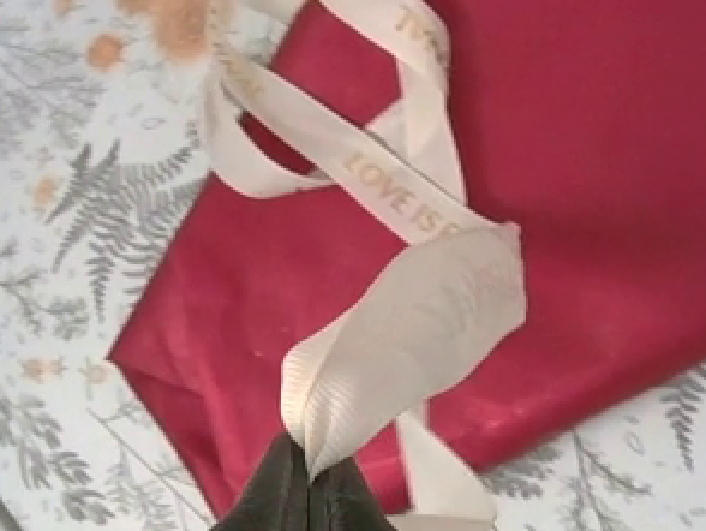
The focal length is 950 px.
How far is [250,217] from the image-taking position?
1.342 feet

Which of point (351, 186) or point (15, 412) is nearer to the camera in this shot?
point (351, 186)

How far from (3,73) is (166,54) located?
0.368 feet

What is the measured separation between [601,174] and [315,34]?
5.36 inches

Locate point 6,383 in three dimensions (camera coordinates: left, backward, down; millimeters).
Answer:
(187, -498, 63)

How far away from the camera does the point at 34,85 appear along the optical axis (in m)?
0.529

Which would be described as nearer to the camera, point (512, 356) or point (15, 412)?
point (512, 356)

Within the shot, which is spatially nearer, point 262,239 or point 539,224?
point 539,224

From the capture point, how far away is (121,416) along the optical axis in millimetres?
464

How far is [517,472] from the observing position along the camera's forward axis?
1.257ft

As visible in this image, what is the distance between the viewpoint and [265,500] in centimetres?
11.0

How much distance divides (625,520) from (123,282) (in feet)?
0.876

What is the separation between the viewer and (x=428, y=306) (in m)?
0.153

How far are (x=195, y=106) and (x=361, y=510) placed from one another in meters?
0.398

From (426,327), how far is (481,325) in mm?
14

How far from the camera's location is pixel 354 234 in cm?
39.0

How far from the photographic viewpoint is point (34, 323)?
497 millimetres

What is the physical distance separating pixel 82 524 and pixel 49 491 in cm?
2.8

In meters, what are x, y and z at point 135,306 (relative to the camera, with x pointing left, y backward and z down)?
(0.106, -0.456, 0.020)

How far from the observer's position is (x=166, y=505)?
445mm

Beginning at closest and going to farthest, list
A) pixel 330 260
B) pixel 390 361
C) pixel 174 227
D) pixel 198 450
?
pixel 390 361, pixel 330 260, pixel 198 450, pixel 174 227

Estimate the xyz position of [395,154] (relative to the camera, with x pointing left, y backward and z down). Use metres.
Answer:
(-0.017, -0.390, -0.044)

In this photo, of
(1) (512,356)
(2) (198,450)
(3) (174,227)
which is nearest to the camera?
(1) (512,356)
